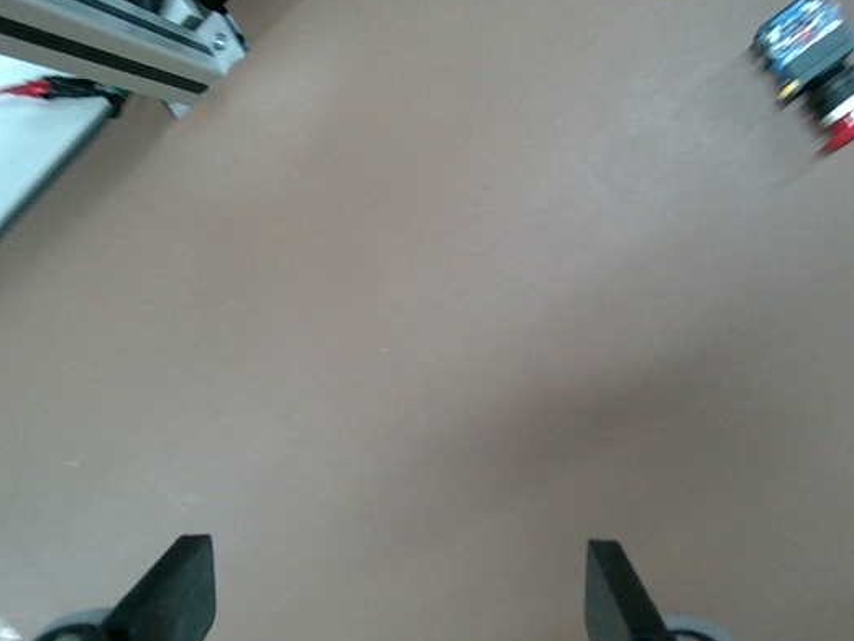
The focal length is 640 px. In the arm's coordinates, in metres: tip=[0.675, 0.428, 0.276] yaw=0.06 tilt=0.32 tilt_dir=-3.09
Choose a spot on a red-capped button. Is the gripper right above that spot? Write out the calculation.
Red-capped button: at (826, 66)
Spot straight below the gripper: (558, 367)
Gap right in the image ≈ 0.144 m
Gap up in the image ≈ 0.173 m
Image right, in the arm's axes = (cos(yaw), sin(yaw)) = (cos(0.06), sin(0.06)) = (0.998, 0.060)
Image up, in the arm's axes = (-sin(yaw), cos(yaw)) = (-0.060, 0.998)
Move = gap right × image right + gap up × image up = 0.144 × (0.998, 0.060) + 0.173 × (-0.060, 0.998) = (0.133, 0.181) m
Goal = tip + move = (0.675, 0.428) + (0.133, 0.181) = (0.808, 0.609) m
Distance to move = √(0.133² + 0.181²) = 0.225 m
Lined up (within 0.02 m)? 0.225 ≥ 0.02, so no
